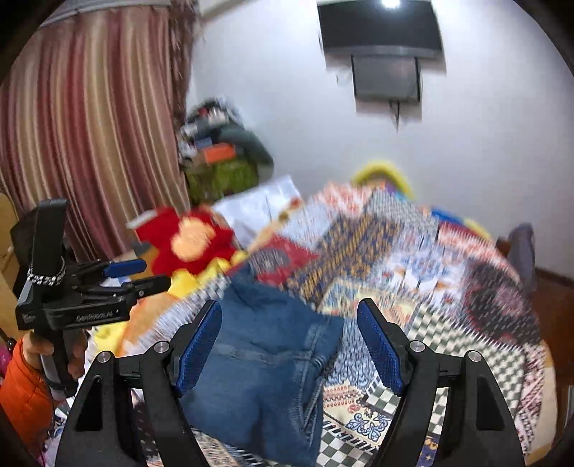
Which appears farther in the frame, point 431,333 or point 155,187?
point 155,187

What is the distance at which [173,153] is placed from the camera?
153.0cm

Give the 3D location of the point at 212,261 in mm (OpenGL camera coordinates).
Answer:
(-227, -54, -621)

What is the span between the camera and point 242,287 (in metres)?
0.370

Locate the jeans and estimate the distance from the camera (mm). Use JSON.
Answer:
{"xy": [258, 363], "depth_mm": 253}

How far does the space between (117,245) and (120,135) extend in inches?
33.76

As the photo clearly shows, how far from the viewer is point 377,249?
0.512m

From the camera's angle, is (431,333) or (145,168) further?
(145,168)

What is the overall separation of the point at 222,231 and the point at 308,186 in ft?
3.750

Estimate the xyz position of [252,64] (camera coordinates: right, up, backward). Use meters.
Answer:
(-0.296, 1.413, -1.317)

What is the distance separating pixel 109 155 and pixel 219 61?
1.237 metres

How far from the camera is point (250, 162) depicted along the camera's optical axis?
1.710 meters

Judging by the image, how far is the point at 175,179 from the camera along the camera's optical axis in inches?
62.75

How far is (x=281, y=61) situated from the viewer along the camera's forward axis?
121.7cm

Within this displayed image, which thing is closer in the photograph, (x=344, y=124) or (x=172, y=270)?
(x=172, y=270)

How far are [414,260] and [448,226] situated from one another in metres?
0.284

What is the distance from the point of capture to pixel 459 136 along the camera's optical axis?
0.915 meters

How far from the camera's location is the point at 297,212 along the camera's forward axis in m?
0.679
